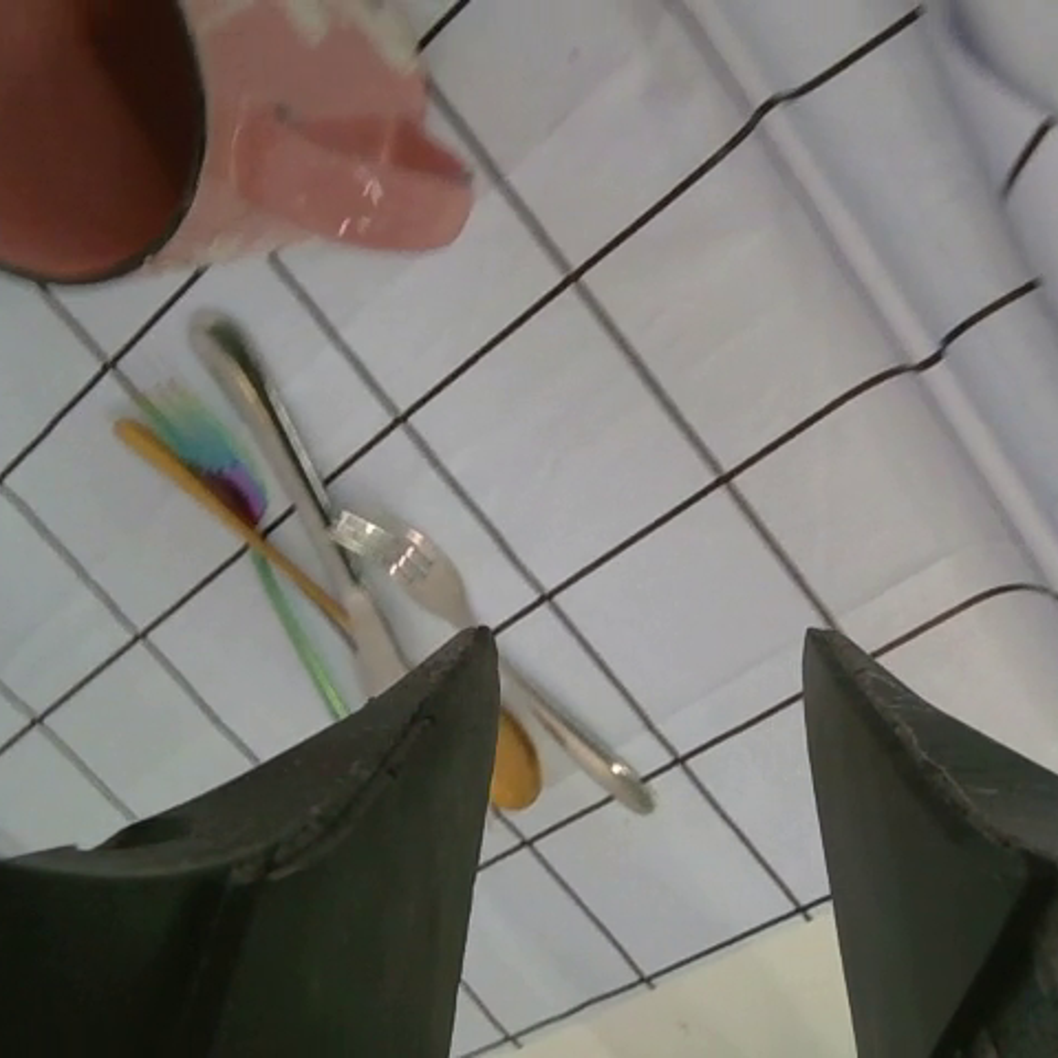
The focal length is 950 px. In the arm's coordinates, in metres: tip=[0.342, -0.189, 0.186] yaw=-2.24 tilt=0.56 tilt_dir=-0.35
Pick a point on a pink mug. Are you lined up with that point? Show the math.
Pink mug: pixel (120, 137)
Spot straight below the gripper: (755, 406)
Offset right in the picture ≈ -0.176 m
Offset up in the picture ≈ 0.082 m
Picture right, in the arm's axes = (cos(yaw), sin(yaw)) = (cos(-2.24), sin(-2.24)) = (-0.620, -0.784)
Picture up, in the arm's axes = (-sin(yaw), cos(yaw)) = (0.784, -0.620)
Move = offset right · picture right + offset up · picture up = -0.176 · (-0.620, -0.784) + 0.082 · (0.784, -0.620) = (0.173, 0.087) m
New position = tip + move = (0.342, -0.189) + (0.173, 0.087) = (0.515, -0.102) m
Distance to move = √(0.173² + 0.087²) = 0.194 m
Lined up (within 0.02 m)? 0.194 ≥ 0.02, so no
